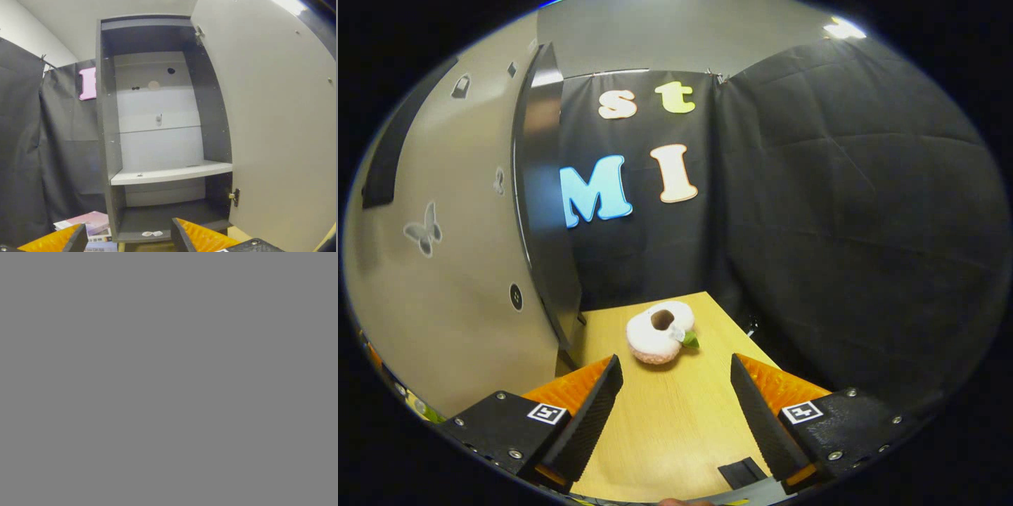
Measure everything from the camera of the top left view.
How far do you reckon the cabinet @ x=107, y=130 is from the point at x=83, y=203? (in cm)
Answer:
I get 80.5 cm.
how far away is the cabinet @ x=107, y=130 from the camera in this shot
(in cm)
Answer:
Close to 44.3 cm.
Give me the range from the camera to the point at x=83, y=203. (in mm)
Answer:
Roughly 864 mm from the viewpoint.
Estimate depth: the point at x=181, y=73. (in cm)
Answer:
Looks like 80.2 cm.
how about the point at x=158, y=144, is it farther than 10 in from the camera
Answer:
yes
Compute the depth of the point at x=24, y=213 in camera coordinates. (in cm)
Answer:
Somewhere near 55.7 cm.
